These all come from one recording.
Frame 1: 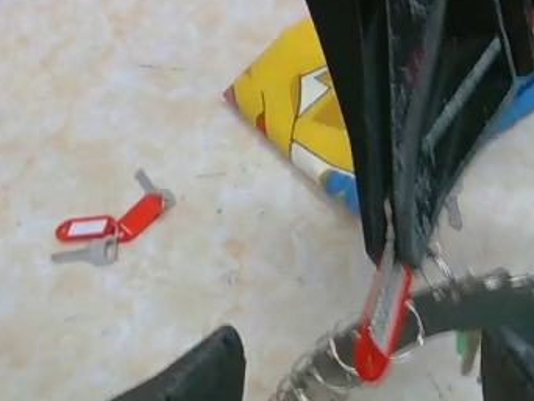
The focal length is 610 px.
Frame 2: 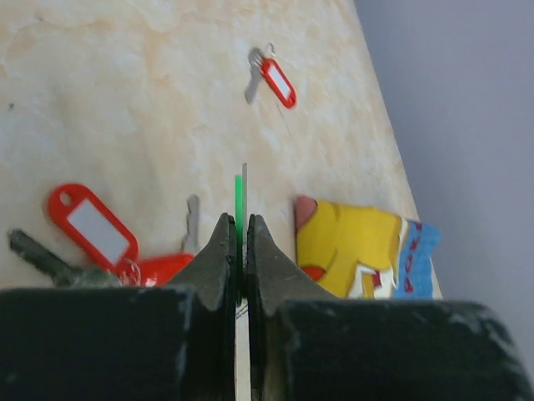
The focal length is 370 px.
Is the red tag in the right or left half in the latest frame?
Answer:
left
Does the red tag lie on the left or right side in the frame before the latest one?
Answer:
right
